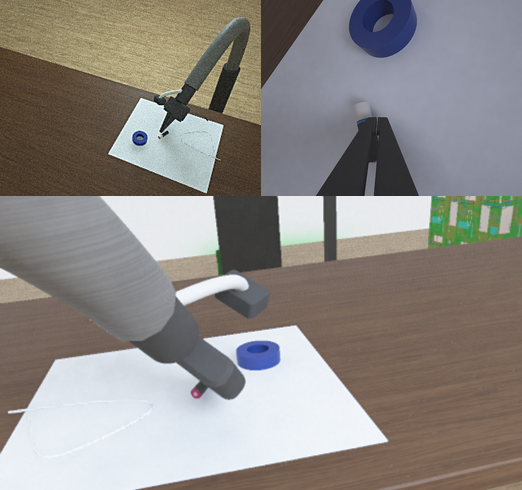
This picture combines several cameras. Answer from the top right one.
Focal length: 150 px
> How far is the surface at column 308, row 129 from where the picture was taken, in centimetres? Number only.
17.2
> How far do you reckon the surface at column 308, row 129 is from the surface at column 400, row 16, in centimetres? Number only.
15.0
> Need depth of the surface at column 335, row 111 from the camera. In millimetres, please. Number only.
162
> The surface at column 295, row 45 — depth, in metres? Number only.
0.214
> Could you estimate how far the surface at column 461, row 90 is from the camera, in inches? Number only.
4.6
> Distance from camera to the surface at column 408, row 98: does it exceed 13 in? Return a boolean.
False
